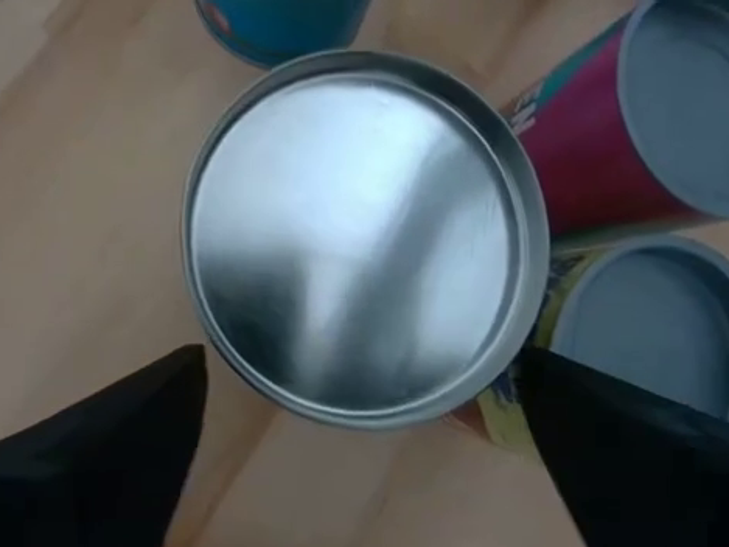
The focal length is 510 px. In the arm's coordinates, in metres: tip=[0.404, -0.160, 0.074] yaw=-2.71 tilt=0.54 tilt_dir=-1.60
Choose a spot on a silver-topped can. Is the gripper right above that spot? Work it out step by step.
Silver-topped can: at (367, 257)
Where the gripper would land: (371, 372)
Offset right in the picture: about -0.001 m
Offset up in the picture: about 0.025 m
Picture right, in the arm's axes = (cos(yaw), sin(yaw)) = (cos(-2.71), sin(-2.71)) = (-0.908, -0.418)
Picture up, in the arm's axes = (-sin(yaw), cos(yaw)) = (0.418, -0.908)
Move = offset right * picture right + offset up * picture up = -0.001 * (-0.908, -0.418) + 0.025 * (0.418, -0.908) = (0.011, -0.022) m
Target = tip + move = (0.404, -0.160) + (0.011, -0.022) = (0.415, -0.182) m
Length of the move = sqrt(0.011^2 + (-0.022)^2) = 0.025 m
Lined up (within 0.02 m)? 0.025 >= 0.02, so no
